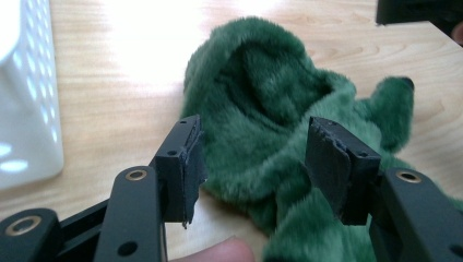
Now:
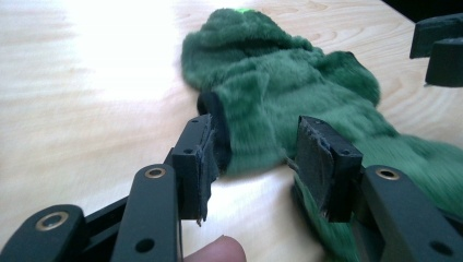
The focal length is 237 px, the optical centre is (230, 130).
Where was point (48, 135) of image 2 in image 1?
[113, 121]
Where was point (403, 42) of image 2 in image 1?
[448, 63]
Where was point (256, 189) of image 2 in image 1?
hidden
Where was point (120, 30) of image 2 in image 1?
[176, 26]
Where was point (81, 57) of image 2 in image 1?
[141, 49]
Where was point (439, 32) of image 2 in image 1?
moved
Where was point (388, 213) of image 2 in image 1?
on the gripper
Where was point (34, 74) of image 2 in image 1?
[101, 62]
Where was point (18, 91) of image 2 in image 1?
[88, 76]
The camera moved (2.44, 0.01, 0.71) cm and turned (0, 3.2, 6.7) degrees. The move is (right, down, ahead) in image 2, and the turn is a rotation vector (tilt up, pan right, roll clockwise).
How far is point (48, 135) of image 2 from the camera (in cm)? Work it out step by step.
Match in image 1: (113, 121)
Lens distortion: small
Without the rotation = (113, 121) rotated by (0, -3.2, -6.7) degrees = (96, 136)
Disparity in x = 96 - 48 = 48 px
Pixels from centre = 96 - 230 = -134 px
Depth = (focal length * move right - pixels from centre * move ahead) / disparity = (237 * 2.44 - (-134) * 0.71) / 48 = (578.28 - (-95.14)) / 48 = 673.42 / 48 = 14.0 cm
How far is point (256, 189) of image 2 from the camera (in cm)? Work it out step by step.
Match in image 1: hidden, so can't triangulate
Depth ≈ 15.1 cm
